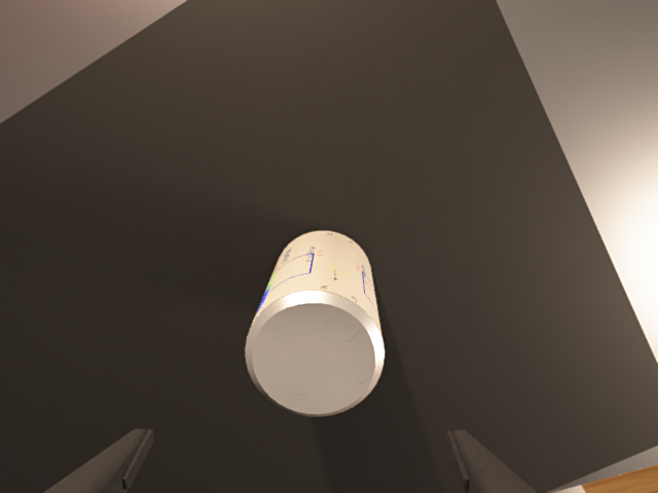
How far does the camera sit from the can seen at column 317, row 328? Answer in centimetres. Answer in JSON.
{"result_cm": 23.6}
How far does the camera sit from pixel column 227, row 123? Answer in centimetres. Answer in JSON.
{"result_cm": 33.2}
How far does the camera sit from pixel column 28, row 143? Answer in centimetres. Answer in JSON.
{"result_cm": 33.9}
